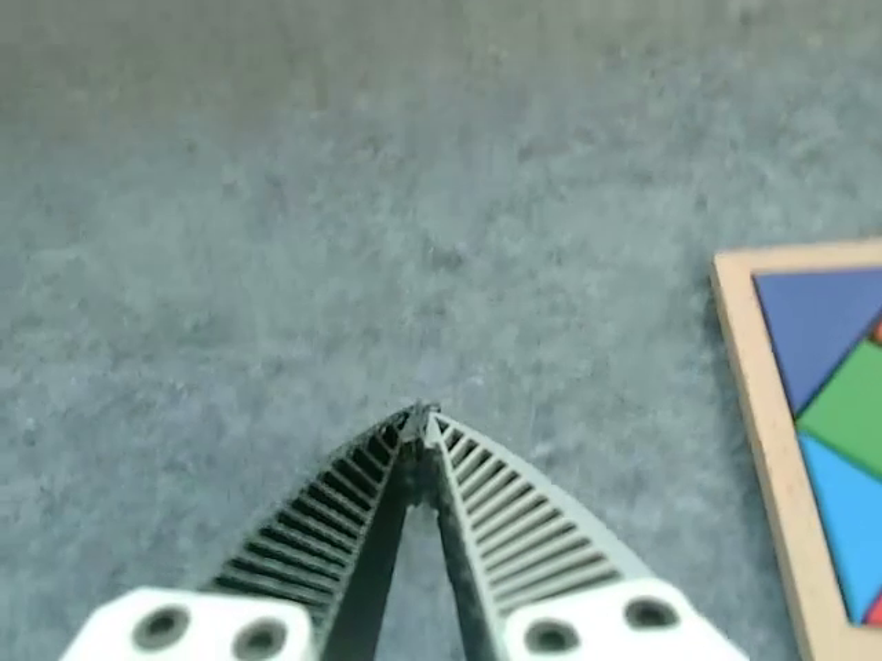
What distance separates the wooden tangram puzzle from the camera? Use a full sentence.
The image puts the wooden tangram puzzle at a depth of 18.9 centimeters.
